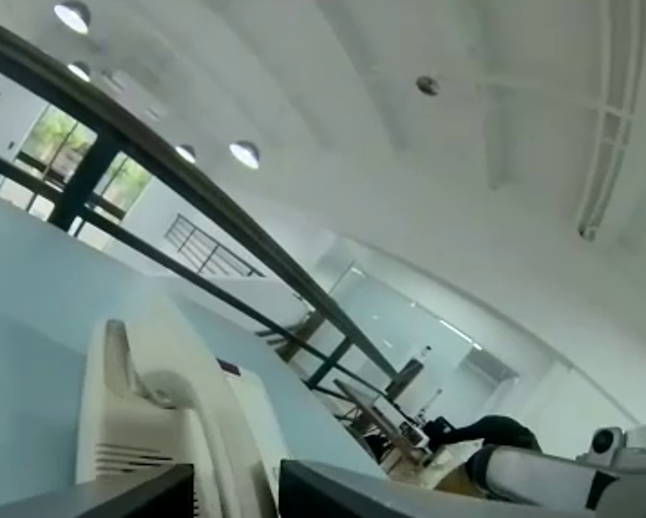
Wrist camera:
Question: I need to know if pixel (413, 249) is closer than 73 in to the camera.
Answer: Nope

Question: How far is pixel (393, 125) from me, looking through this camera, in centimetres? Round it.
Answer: Along the camera's viewing axis, pixel (393, 125) is 401 cm out.

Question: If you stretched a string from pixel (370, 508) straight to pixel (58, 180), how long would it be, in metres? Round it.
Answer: Between pixel (370, 508) and pixel (58, 180), the distance is 8.26 m.

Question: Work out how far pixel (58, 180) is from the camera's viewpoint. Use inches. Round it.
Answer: In this image, the depth of pixel (58, 180) is roughly 191 in.

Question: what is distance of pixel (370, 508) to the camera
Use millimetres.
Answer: Along the camera's viewing axis, pixel (370, 508) is 58 mm out.

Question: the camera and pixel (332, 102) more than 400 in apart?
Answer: Nope

